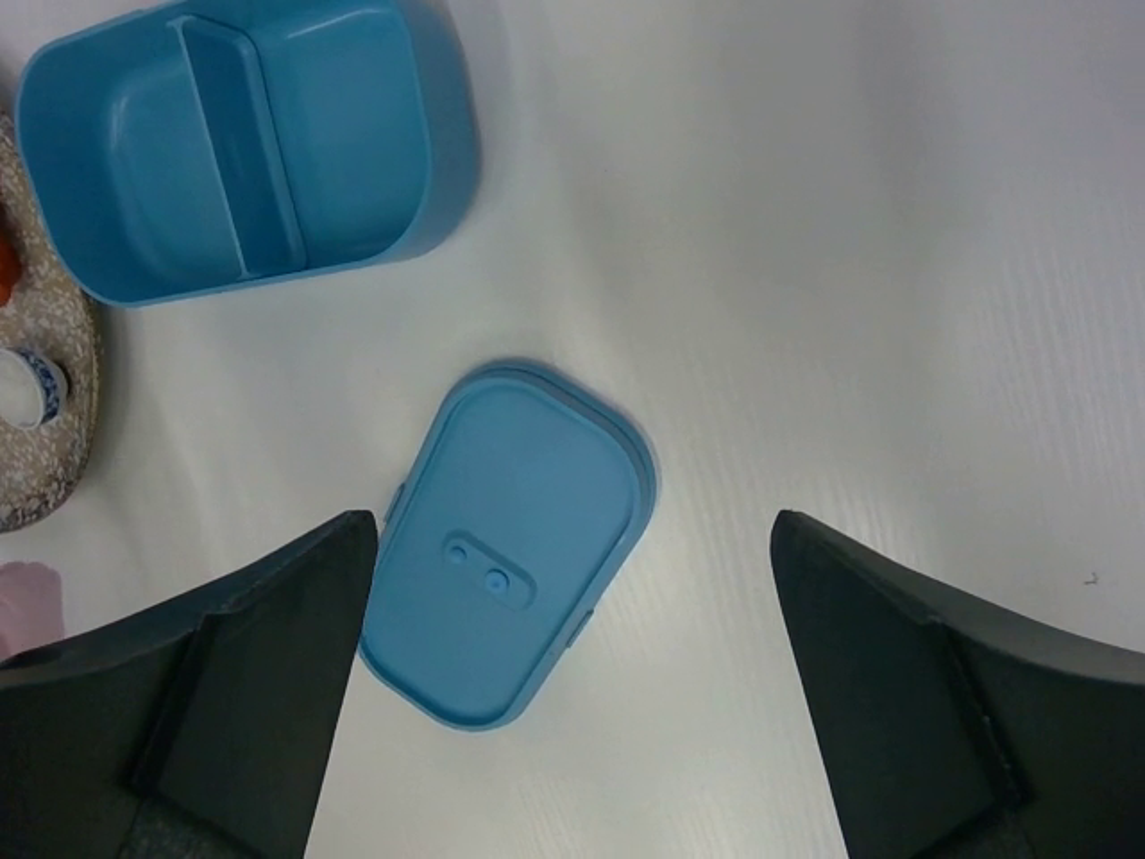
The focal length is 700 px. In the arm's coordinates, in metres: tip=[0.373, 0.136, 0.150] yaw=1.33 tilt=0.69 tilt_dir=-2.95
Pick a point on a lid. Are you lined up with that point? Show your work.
Lid: at (523, 509)
Spot straight below the gripper: (690, 403)
Offset right in the picture ~ -0.069 m
Offset up in the picture ~ -0.049 m
Picture right, in the arm's axes = (cos(yaw), sin(yaw)) = (cos(1.33), sin(1.33)) = (0.238, 0.971)
Picture up, in the arm's axes = (-sin(yaw), cos(yaw)) = (-0.971, 0.238)
Move = offset right * picture right + offset up * picture up = -0.069 * (0.238, 0.971) + (-0.049) * (-0.971, 0.238) = (0.031, -0.079) m
Target = tip + move = (0.373, 0.136) + (0.031, -0.079) = (0.404, 0.057) m
Length of the move = sqrt(0.031**2 + (-0.079)**2) = 0.085 m
Lined up (within 0.02 m)? 0.085 >= 0.02, so no
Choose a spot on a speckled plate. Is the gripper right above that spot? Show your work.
Speckled plate: at (49, 317)
Spot straight below the gripper: (690, 403)
Offset right in the picture ~ -0.327 m
Offset up in the picture ~ 0.030 m
Picture right, in the arm's axes = (cos(yaw), sin(yaw)) = (cos(1.33), sin(1.33)) = (0.238, 0.971)
Picture up, in the arm's axes = (-sin(yaw), cos(yaw)) = (-0.971, 0.238)
Move = offset right * picture right + offset up * picture up = -0.327 * (0.238, 0.971) + 0.030 * (-0.971, 0.238) = (-0.107, -0.310) m
Target = tip + move = (0.373, 0.136) + (-0.107, -0.310) = (0.266, -0.174) m
Length of the move = sqrt((-0.107)**2 + (-0.310)**2) = 0.328 m
Lined up (within 0.02 m)? 0.328 >= 0.02, so no
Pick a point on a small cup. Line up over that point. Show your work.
Small cup: at (33, 385)
Spot straight below the gripper: (690, 403)
Offset right in the picture ~ -0.313 m
Offset up in the picture ~ -0.001 m
Picture right, in the arm's axes = (cos(yaw), sin(yaw)) = (cos(1.33), sin(1.33)) = (0.238, 0.971)
Picture up, in the arm's axes = (-sin(yaw), cos(yaw)) = (-0.971, 0.238)
Move = offset right * picture right + offset up * picture up = -0.313 * (0.238, 0.971) + (-0.001) * (-0.971, 0.238) = (-0.074, -0.304) m
Target = tip + move = (0.373, 0.136) + (-0.074, -0.304) = (0.299, -0.168) m
Length of the move = sqrt((-0.074)**2 + (-0.304)**2) = 0.313 m
Already lined up (within 0.02 m)? 0.313 >= 0.02, so no
